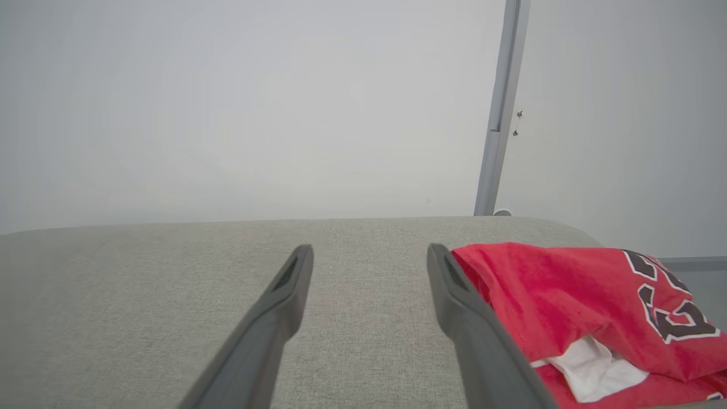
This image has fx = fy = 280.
The distance from the camera to pixel <673, 73> is 543 mm.
Along the camera's viewing axis, pixel <153, 36> is 466 mm out.
The camera sees pixel <485, 187> at a depth of 629 mm.
Of pixel <313, 387> and pixel <111, 119>, the shallower in depth is pixel <313, 387>.
The estimated depth of pixel <544, 326> from the camera is 210 mm.
